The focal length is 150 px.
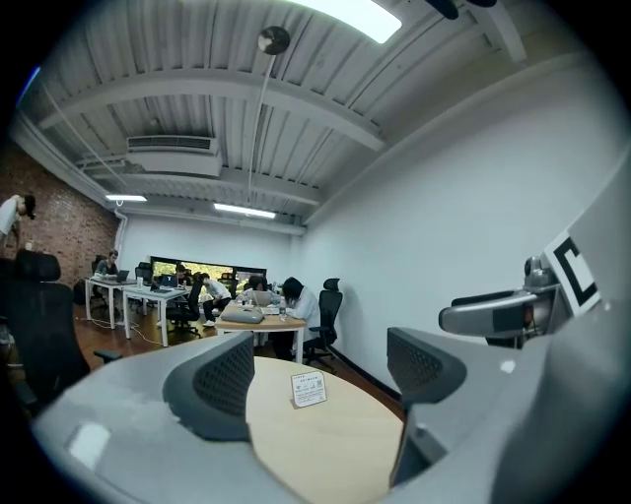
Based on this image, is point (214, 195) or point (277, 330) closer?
point (277, 330)

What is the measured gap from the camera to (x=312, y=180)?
2538mm

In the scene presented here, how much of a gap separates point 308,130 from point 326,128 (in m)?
0.230

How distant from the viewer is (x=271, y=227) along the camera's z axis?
138.91 inches

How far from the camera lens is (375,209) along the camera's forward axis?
1.637m

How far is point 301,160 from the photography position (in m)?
2.061

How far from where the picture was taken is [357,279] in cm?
182.0

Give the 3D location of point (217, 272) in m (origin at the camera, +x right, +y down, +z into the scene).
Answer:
(-2.798, 0.395, 3.581)

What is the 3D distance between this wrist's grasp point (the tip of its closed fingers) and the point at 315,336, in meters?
1.700

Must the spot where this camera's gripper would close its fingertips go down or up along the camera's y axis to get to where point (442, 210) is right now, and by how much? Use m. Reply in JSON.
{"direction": "up", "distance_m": 0.427}

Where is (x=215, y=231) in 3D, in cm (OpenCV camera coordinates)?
(-282.7, -70.1, 351.0)

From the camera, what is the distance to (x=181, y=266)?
8.300 feet

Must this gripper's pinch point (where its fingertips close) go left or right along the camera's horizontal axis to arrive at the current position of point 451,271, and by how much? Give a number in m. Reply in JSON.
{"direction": "right", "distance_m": 0.932}

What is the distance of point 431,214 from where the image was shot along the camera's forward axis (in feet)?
3.388

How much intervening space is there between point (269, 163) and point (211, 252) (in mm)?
2859

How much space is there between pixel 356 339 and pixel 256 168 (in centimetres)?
299.3

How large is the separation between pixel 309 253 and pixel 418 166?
262.5cm

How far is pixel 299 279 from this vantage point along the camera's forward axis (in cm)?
378.8

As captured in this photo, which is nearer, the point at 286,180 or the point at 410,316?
the point at 410,316

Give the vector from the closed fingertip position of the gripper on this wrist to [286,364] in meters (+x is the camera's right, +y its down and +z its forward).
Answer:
(-0.169, 0.456, 0.501)

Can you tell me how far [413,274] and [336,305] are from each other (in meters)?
0.978

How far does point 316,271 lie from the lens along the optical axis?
2.894 meters

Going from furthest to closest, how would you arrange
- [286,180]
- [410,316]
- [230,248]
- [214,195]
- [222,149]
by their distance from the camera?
[230,248]
[214,195]
[286,180]
[222,149]
[410,316]

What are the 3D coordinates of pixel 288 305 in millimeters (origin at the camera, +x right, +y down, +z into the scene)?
(-368, 555, 1654)

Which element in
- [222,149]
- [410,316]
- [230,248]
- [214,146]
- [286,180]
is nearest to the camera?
[410,316]

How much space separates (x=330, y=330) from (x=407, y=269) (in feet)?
3.685
